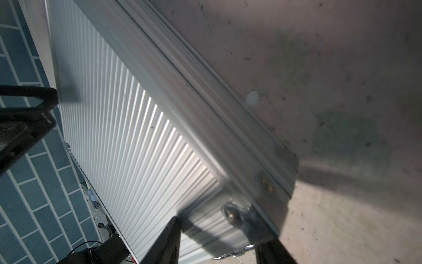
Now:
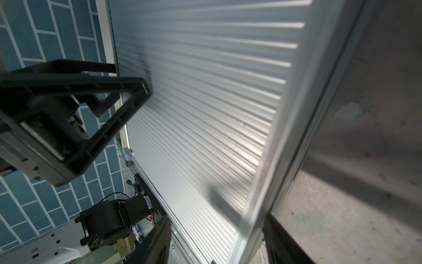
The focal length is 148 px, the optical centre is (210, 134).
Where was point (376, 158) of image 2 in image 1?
[278, 129]
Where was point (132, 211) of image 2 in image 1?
[106, 257]
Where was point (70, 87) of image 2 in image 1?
moved
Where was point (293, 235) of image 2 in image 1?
hidden
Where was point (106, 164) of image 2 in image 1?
[72, 213]
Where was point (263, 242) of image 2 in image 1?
moved
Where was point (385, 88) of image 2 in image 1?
[266, 76]
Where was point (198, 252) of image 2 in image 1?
out of view
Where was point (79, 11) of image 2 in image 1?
[18, 56]
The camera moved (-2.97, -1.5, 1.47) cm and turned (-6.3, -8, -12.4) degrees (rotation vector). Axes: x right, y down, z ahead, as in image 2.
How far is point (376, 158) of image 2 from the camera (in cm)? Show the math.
Match in image 1: (278, 129)
Lens distortion: small
Corrected for the turn = (278, 129) rotated by (6.3, 8, 12.4) degrees = (306, 130)
Shift in x = 306 - 376 = -70 px
Pixels from centre = 306 - 210 = 96 px
Depth = (focal length · move right - pixels from centre · move ahead) / shift = (148 · (-2.97) - 96 · 1.47) / (-70) = (-439.56 - 141.12) / (-70) = -580.68 / (-70) = 8.3 cm
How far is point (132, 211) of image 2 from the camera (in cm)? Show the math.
Match in image 1: (106, 257)
Lens distortion: small, but non-square pixels can throw off triangulation
Estimated depth ≈ 35.6 cm
